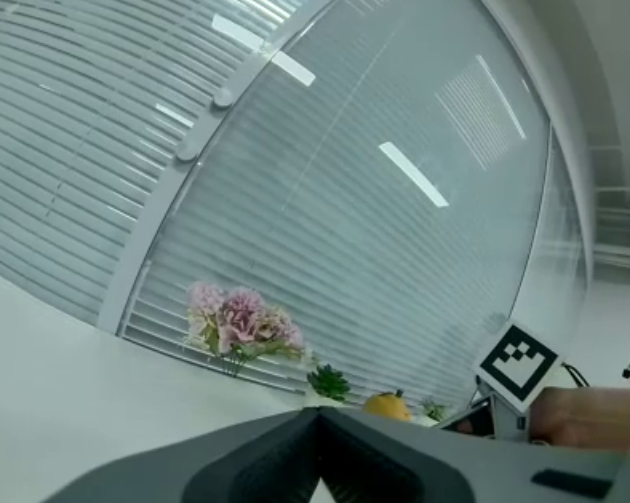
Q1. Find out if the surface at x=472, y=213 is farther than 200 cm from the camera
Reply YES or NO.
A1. NO

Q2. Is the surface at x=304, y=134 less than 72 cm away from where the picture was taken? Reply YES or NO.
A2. YES

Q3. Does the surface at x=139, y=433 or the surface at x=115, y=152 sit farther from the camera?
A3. the surface at x=115, y=152

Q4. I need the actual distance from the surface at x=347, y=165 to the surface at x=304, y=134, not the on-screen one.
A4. 9.8 cm

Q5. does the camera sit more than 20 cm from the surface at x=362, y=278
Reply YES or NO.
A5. YES

